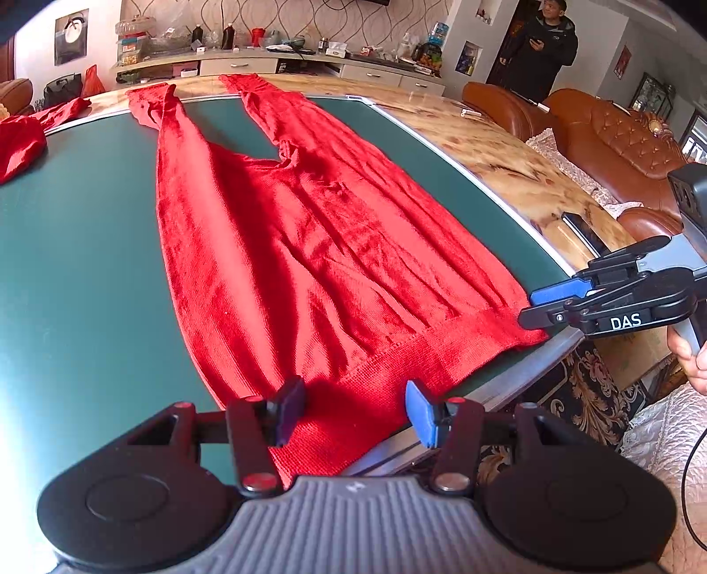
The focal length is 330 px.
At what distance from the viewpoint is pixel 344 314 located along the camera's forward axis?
193mm

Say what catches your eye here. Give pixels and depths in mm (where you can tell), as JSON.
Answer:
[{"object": "brown leather sofa", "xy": [619, 146], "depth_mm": 1305}, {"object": "standing man", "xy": [544, 44]}, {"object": "dark phone", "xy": [583, 230], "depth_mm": 432}, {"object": "red knit sweater", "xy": [309, 247], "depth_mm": 226}, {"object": "wooden counter", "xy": [508, 159], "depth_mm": 579}]

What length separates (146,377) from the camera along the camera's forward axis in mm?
137

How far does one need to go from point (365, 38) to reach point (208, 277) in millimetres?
2619

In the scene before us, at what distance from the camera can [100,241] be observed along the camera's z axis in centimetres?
18.1

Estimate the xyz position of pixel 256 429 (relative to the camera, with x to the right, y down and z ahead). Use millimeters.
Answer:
(-27, 32, 79)

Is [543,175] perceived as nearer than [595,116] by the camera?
Yes

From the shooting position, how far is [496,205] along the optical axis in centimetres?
36.5

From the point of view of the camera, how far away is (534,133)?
134.4cm

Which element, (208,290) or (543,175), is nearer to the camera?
(208,290)

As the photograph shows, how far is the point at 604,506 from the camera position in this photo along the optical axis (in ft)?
0.137

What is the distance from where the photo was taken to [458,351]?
0.189 metres

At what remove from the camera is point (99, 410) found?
117 mm

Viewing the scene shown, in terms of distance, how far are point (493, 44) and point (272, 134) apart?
128.13 inches

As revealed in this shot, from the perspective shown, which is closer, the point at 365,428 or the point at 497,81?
the point at 365,428

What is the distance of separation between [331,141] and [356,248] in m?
0.202

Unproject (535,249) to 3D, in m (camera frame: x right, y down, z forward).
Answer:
(0.194, -0.062, 0.318)

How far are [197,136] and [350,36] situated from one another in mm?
2377
